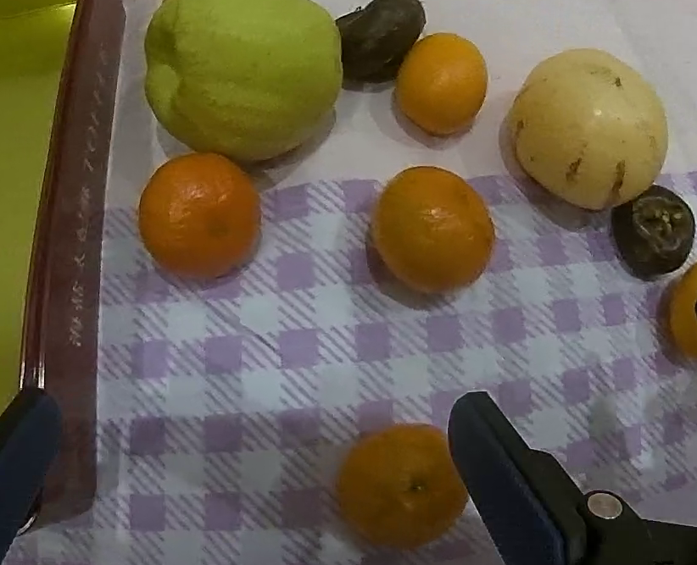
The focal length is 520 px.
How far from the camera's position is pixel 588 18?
242mm

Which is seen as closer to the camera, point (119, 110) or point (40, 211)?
point (40, 211)

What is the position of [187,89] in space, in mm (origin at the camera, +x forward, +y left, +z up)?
(143, 47, 58)

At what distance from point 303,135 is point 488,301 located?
0.09 meters

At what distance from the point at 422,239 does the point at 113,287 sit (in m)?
0.11

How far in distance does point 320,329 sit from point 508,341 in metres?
0.07

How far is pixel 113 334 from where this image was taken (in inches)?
6.59

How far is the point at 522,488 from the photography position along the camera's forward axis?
8.2 centimetres

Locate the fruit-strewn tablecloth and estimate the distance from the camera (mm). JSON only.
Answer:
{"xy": [250, 354], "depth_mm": 171}

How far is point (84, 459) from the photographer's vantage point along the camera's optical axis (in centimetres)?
14.4

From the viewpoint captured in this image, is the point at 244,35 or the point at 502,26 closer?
the point at 244,35

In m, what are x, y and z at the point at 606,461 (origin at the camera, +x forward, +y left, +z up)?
(0.175, -0.101, -0.068)

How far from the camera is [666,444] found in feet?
0.59

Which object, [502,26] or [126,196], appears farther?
[502,26]

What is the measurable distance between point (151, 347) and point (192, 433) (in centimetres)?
3.3

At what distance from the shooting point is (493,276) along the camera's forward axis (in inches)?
7.46

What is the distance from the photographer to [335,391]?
6.71 inches

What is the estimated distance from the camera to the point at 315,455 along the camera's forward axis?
163 millimetres
